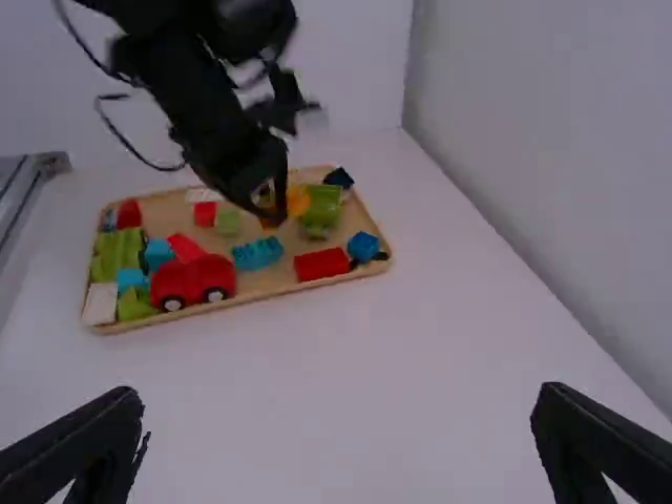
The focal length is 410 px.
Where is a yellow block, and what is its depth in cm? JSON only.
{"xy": [296, 201], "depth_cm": 55.6}
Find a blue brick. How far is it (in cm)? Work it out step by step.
Location: (362, 247)
Edge pixels: (352, 239), (375, 255)
Apparent size = √((375 − 352)² + (255 − 239)²) = 28 px
Real size ≈ 3.6 cm
Distance from the camera = focal length × real size ÷ apparent size = 410 × 3.6 ÷ 28 = 52.7 cm
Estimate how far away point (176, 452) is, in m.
0.357
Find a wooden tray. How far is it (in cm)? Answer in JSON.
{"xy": [236, 298], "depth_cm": 47.6}
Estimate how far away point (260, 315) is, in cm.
47.2
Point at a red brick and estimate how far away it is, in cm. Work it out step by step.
Location: (320, 265)
Edge pixels: (296, 270), (349, 258)
Apparent size = √((349 − 296)² + (270 − 258)²) = 54 px
Real size ≈ 6.6 cm
Distance from the camera = focal length × real size ÷ apparent size = 410 × 6.6 ÷ 54 = 50.1 cm
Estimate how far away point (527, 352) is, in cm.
43.6
